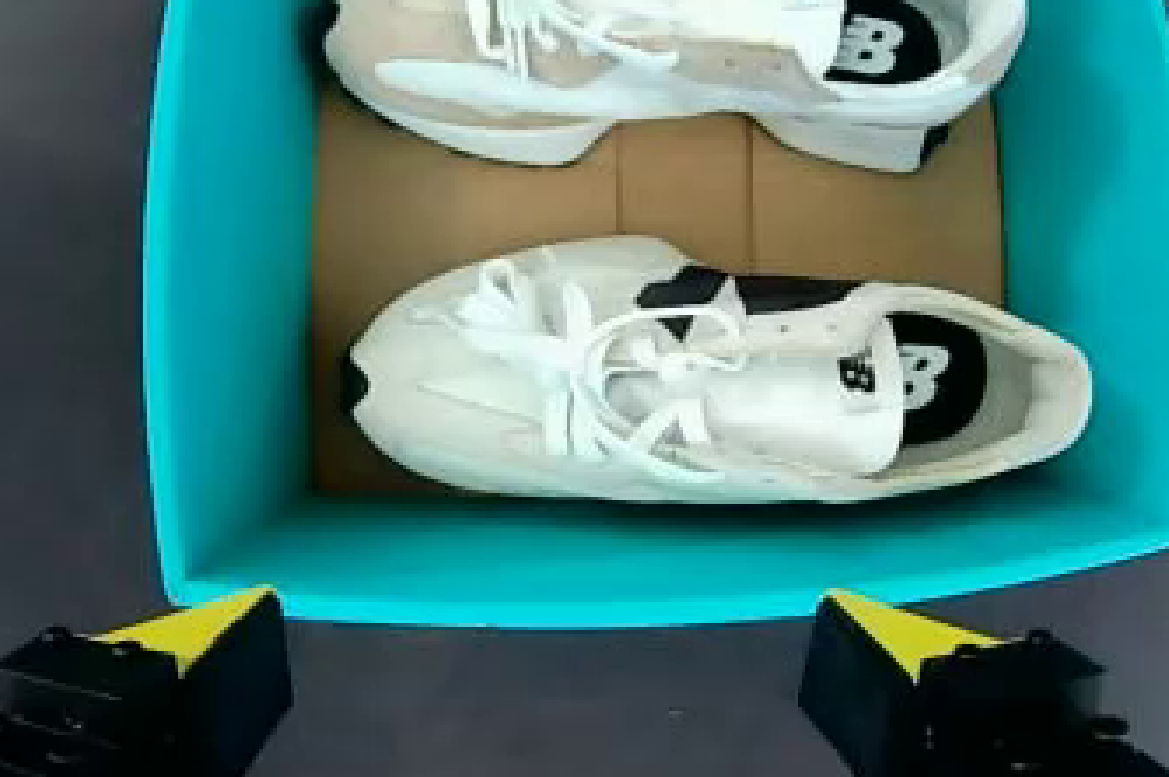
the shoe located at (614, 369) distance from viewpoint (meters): 0.246
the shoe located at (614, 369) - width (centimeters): 8.4
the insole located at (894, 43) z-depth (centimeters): 28.8
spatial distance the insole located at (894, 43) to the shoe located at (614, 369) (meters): 0.200
